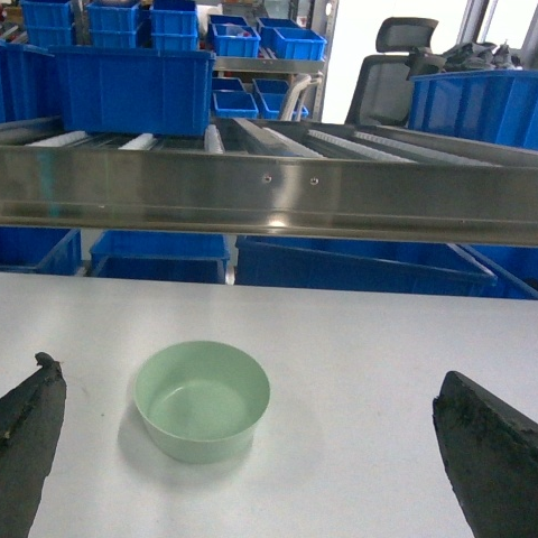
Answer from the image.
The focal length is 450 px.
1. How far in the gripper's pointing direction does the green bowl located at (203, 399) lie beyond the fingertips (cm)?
24.4 centimetres
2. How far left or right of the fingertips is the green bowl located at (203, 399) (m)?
0.023 metres left
